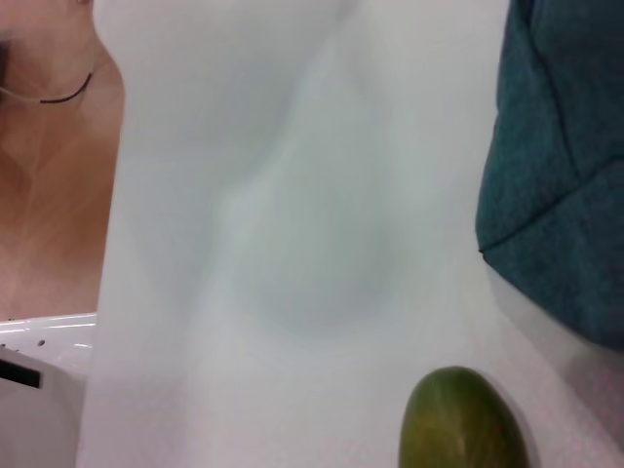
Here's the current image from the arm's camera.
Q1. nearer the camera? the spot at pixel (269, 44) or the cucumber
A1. The cucumber

